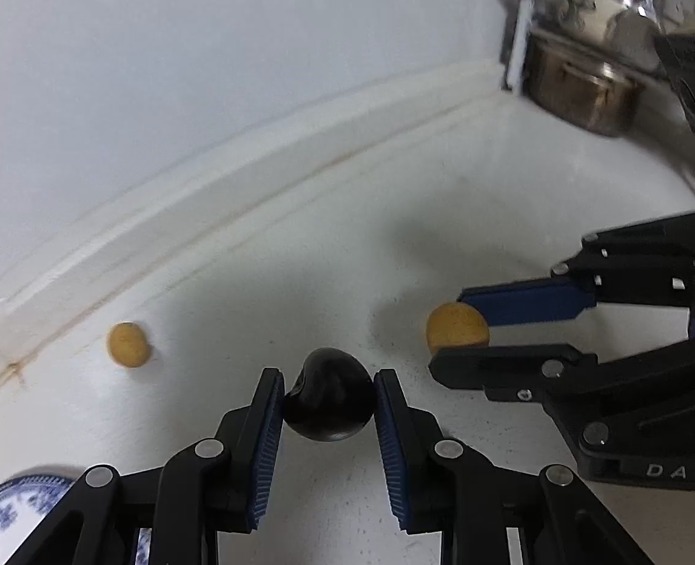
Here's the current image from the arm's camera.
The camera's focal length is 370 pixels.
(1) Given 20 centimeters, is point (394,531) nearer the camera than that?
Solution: Yes
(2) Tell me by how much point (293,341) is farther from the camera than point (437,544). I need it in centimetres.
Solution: 8 centimeters
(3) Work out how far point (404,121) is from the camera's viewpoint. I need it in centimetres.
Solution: 38 centimeters
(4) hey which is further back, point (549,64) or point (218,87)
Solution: Point (549,64)
